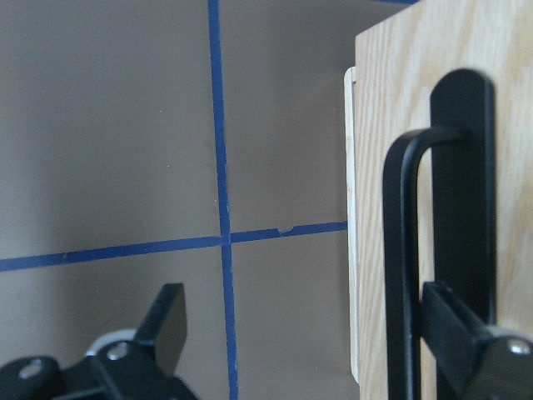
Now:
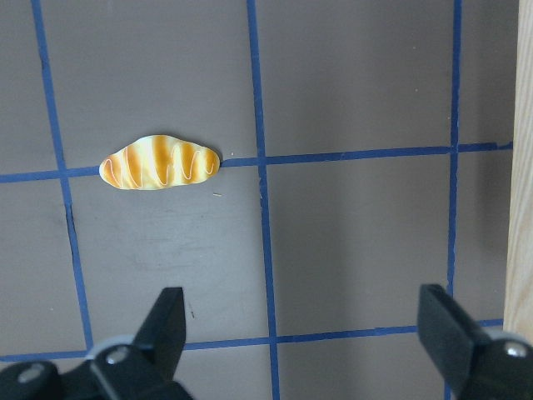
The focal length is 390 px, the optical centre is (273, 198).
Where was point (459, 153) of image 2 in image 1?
[232, 244]
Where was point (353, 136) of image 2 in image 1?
[80, 229]
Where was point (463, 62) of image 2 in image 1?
[228, 131]
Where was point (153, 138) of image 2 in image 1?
out of view
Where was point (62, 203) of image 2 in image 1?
out of view
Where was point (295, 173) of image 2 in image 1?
out of view
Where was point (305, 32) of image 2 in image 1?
out of view
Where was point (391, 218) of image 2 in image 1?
hidden
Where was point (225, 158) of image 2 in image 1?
out of view
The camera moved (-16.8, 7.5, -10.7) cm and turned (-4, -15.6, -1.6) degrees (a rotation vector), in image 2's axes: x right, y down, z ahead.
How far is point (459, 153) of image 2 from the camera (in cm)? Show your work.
In image 1: (232, 244)
Lens distortion: small
Without the rotation = (232, 244) rotated by (4, 15.6, 1.6) degrees = (338, 217)
Parallax in x = 338 - 459 = -121 px
Pixels from centre = 338 - 273 = 65 px
Depth = (focal length * move right - pixels from centre * move ahead) / parallax = (390 * (-16.8) - 65 * (-10.7)) / (-121) = (-6552 - (-695.5)) / (-121) = -5856.5 / (-121) = 48.4 cm
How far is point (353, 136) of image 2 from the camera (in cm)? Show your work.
In image 1: (80, 229)
Lens distortion: small
Without the rotation = (80, 229) rotated by (4, 15.6, 1.6) degrees = (199, 197)
Parallax in x = 199 - 353 = -154 px
Pixels from centre = 199 - 273 = -74 px
Depth = (focal length * move right - pixels from centre * move ahead) / parallax = (390 * (-16.8) - (-74) * (-10.7)) / (-154) = (-6552 - 791.8) / (-154) = -7343.8 / (-154) = 47.7 cm
